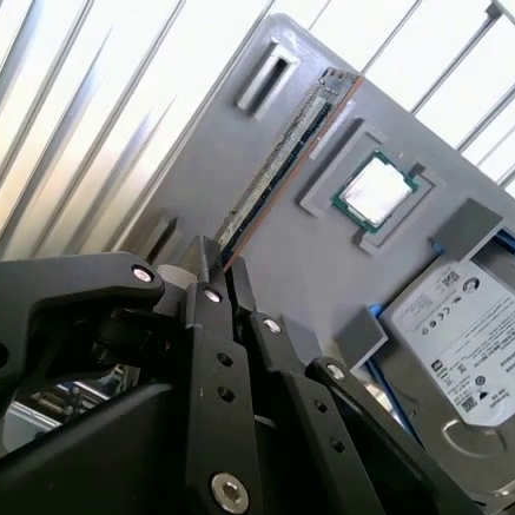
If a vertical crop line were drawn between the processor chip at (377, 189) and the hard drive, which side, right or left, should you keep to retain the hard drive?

right

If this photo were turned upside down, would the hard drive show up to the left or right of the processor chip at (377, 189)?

left

